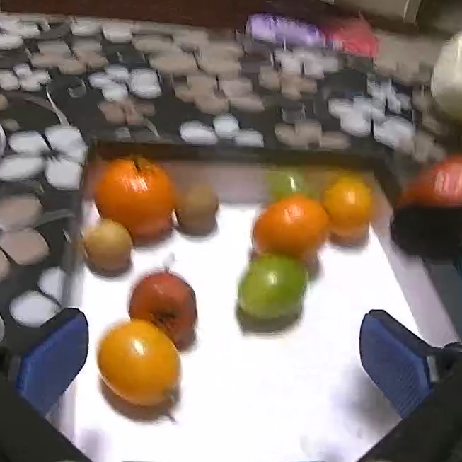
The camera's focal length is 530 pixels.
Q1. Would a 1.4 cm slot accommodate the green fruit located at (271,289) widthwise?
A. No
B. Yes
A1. A.

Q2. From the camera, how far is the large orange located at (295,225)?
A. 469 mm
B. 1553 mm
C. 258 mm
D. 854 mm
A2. C.

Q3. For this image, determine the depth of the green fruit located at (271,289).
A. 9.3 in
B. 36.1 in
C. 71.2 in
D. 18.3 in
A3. A.

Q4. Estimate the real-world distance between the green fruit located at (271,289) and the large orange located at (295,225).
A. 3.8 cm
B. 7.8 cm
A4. A.

